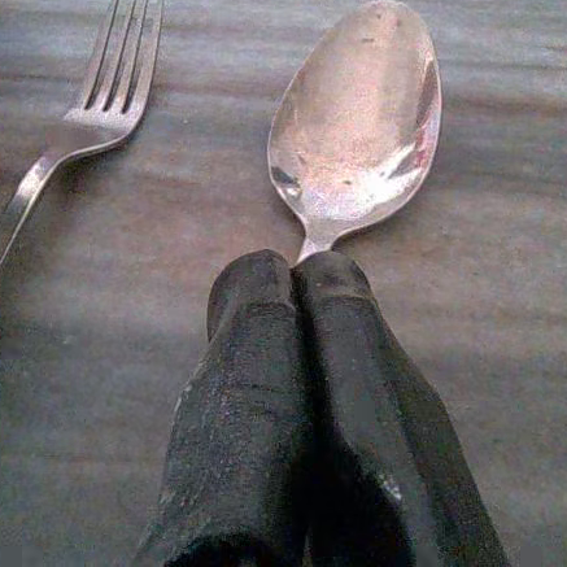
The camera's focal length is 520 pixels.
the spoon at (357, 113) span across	4.9 centimetres
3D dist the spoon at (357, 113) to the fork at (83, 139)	7.0 centimetres
